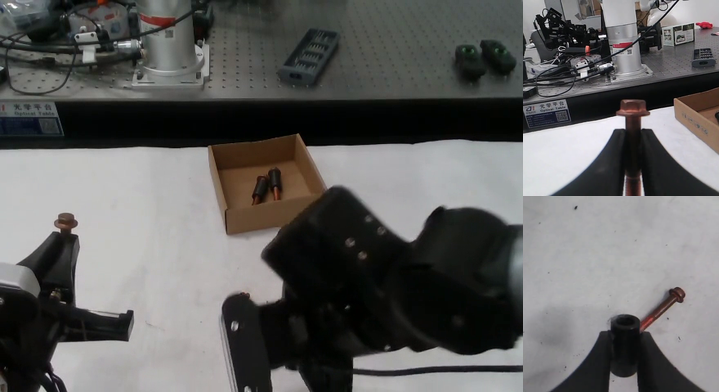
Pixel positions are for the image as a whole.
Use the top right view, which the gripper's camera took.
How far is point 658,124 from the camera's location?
1.467 feet

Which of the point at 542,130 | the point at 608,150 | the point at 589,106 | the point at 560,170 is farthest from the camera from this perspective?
the point at 589,106

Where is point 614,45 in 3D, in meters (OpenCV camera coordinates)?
(-0.020, -0.152, 0.584)

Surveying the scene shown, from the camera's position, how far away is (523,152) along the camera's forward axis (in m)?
0.421

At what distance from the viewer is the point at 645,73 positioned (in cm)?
59.4

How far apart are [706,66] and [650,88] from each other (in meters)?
0.194

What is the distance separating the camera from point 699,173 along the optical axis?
0.301 m

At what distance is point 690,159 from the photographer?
331 mm

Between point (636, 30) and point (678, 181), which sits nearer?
point (678, 181)

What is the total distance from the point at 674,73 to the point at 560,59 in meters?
0.438

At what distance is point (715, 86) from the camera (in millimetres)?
565

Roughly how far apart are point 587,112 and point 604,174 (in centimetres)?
49.6

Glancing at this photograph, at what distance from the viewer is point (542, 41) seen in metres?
1.071

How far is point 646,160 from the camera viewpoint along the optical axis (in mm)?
90

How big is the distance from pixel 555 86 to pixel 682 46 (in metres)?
0.626

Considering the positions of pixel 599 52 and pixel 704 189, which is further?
pixel 599 52

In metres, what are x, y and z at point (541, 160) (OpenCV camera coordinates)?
(-0.146, 0.115, 0.389)

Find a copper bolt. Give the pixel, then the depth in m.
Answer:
[632,118], 0.111 m
